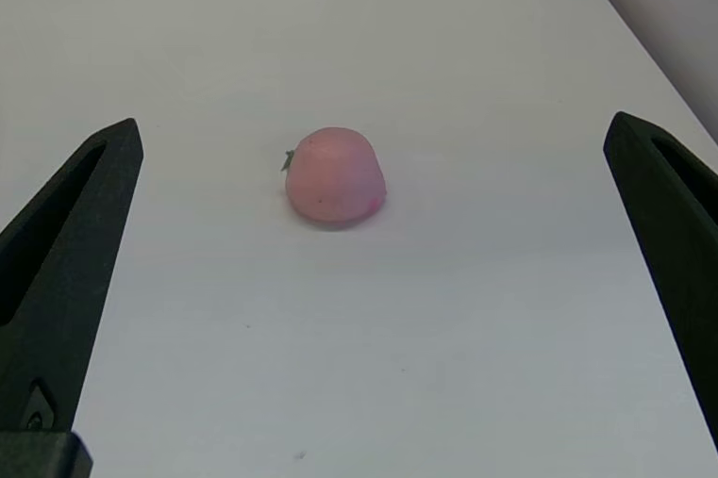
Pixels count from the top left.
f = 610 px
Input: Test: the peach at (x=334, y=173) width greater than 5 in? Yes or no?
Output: No
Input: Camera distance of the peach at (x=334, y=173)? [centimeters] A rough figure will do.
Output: 35 cm
